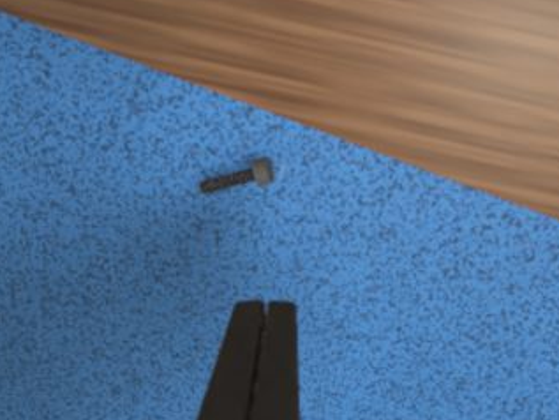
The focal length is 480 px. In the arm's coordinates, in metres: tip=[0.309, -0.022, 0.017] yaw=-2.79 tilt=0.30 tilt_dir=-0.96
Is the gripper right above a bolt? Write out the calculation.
Bolt: at (240, 177)
Going straight down, the gripper lands at: (296, 206)
Error right in the image ≈ -0.014 m
Error up in the image ≈ 0.011 m
Image right, in the arm's axes = (cos(yaw), sin(yaw)) = (cos(-2.79), sin(-2.79)) = (-0.939, -0.344)
Image up, in the arm's axes = (-sin(yaw), cos(yaw)) = (0.344, -0.939)
Move = error right * image right + error up * image up = -0.014 * (-0.939, -0.344) + 0.011 * (0.344, -0.939) = (0.017, -0.006) m
Target = tip + move = (0.309, -0.022) + (0.017, -0.006) = (0.326, -0.028) m
Distance to move = sqrt(0.017^2 + (-0.006)^2) = 0.018 m
Lined up (within 0.02 m)? 0.018 < 0.02, so yes
